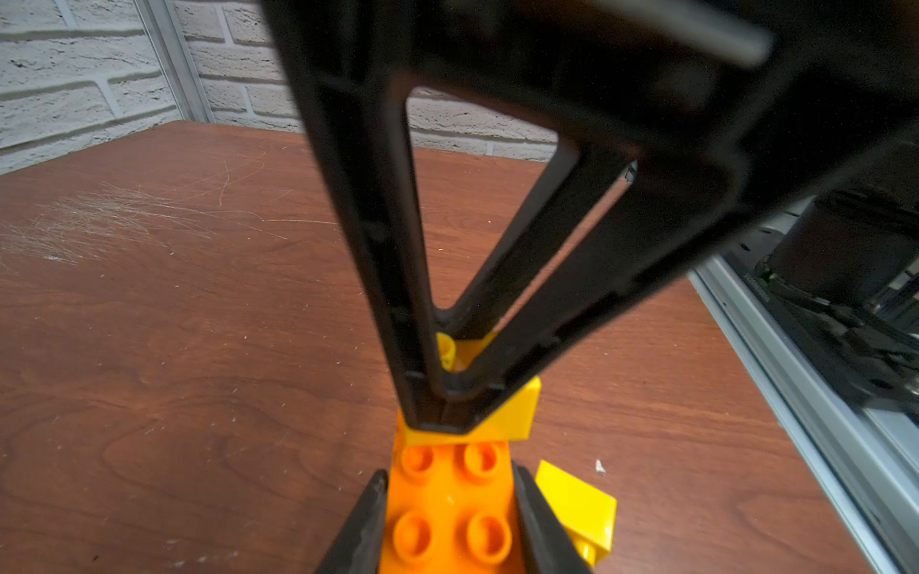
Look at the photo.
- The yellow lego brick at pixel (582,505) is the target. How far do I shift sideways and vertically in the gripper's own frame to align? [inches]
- 2.0 in right and 1.4 in down
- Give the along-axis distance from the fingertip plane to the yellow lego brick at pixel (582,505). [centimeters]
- 1.4 cm
